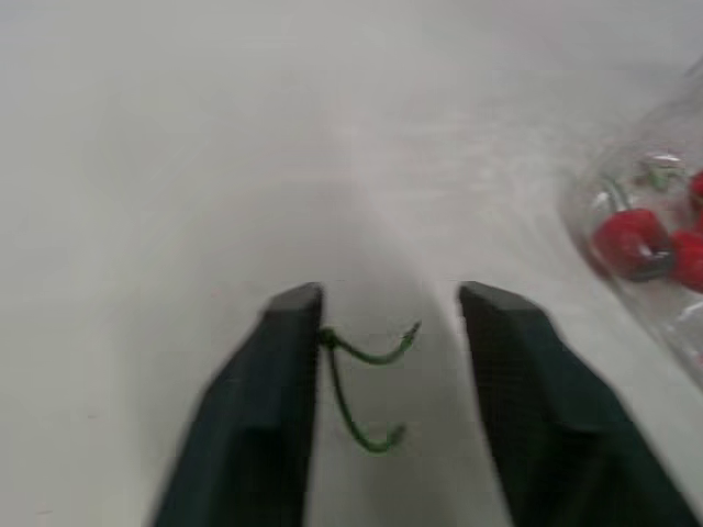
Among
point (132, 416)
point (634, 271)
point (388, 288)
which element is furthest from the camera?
point (634, 271)

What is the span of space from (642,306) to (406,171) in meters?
0.109

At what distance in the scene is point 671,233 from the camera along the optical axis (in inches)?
6.99

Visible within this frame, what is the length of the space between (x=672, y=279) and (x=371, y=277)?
5.32 inches

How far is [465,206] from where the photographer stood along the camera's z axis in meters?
0.166

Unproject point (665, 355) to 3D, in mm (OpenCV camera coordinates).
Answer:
(119, 36, 165)

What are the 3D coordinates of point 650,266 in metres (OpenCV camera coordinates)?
(0.118, 0.002, 0.171)

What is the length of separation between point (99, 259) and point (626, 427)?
115 mm

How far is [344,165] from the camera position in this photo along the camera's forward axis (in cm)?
15.3

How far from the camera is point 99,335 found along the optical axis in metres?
0.098

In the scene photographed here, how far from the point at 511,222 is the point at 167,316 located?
0.427 ft

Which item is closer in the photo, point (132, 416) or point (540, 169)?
point (132, 416)

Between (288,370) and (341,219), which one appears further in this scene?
(341,219)

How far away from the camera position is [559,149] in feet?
0.689

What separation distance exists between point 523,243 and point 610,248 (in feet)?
0.122

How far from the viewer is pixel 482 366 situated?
3.32 inches

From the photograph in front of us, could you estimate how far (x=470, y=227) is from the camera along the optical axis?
0.530ft

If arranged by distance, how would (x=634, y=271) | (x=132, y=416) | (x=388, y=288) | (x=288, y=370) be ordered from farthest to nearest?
(x=634, y=271) > (x=388, y=288) > (x=132, y=416) > (x=288, y=370)

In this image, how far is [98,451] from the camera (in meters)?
0.087

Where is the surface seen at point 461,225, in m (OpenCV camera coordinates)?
(0.039, -0.014, 0.160)

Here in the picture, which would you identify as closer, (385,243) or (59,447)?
(59,447)

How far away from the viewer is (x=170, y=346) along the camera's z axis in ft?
0.337

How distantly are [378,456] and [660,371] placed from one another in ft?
0.436
